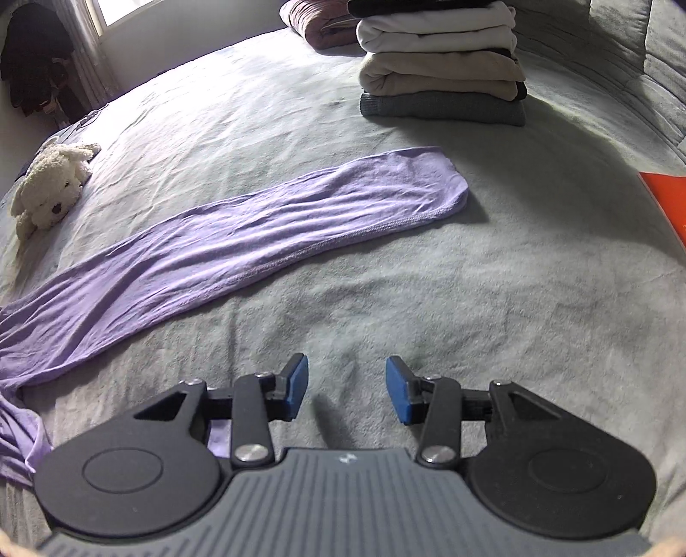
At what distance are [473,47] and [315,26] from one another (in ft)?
1.793

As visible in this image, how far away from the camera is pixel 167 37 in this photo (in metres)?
1.511

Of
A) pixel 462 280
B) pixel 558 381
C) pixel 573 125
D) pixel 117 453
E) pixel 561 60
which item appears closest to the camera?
pixel 117 453

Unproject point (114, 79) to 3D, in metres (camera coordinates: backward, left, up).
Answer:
(-1.571, 1.781, 1.588)

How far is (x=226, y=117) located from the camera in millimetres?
432

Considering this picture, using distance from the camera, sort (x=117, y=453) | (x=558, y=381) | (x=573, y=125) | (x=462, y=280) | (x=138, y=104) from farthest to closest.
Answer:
(x=138, y=104) > (x=573, y=125) > (x=462, y=280) > (x=558, y=381) > (x=117, y=453)

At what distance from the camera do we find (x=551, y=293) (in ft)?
0.585

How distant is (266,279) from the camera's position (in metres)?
0.223

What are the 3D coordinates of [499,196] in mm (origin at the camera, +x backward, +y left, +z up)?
(-239, -129, 75)

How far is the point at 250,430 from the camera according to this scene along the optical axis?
65 millimetres

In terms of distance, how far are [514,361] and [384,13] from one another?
0.343 metres

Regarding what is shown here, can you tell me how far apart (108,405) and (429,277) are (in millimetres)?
254

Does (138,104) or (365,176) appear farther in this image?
(138,104)

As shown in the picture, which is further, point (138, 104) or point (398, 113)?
point (138, 104)

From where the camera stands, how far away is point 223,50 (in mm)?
976

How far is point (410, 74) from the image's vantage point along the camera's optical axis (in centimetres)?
29.9

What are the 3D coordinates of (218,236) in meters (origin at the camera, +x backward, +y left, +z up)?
(-0.261, 0.110, 0.042)

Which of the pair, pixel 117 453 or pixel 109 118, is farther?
pixel 109 118

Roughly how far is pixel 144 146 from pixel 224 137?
8.32 inches

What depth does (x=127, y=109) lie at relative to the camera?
737 mm

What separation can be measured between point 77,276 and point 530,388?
0.437 metres

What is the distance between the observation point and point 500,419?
6.8 cm

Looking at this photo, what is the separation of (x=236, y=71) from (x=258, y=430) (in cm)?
84.2
